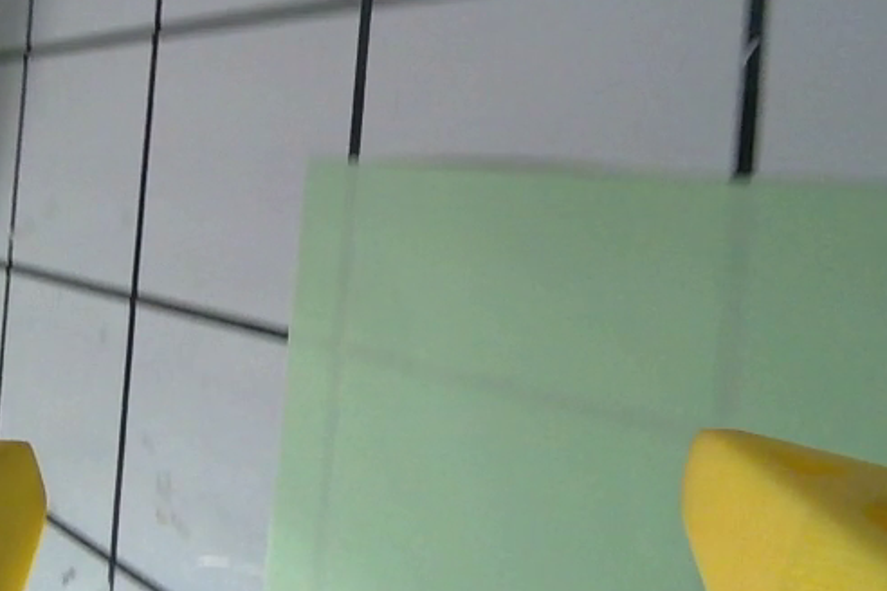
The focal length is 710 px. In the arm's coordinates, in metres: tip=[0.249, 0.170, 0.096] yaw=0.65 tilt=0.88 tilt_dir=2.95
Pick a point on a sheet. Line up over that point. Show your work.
Sheet: at (543, 384)
Where the gripper would land: (593, 406)
Gap right in the picture: about -0.011 m
Gap up in the picture: about 0.004 m
Picture right, in the arm's axes = (cos(yaw), sin(yaw)) = (cos(0.65), sin(0.65)) = (0.796, 0.605)
Picture up, in the arm's axes = (-sin(yaw), cos(yaw)) = (-0.605, 0.796)
Move = gap right * picture right + gap up * picture up = -0.011 * (0.796, 0.605) + 0.004 * (-0.605, 0.796) = (-0.011, -0.003) m
Goal = tip + move = (0.249, 0.170) + (-0.011, -0.003) = (0.238, 0.167) m
Length of the move = sqrt((-0.011)^2 + (-0.003)^2) = 0.011 m
Lined up before moving (within 0.02 m)? 0.011 < 0.02, so yes
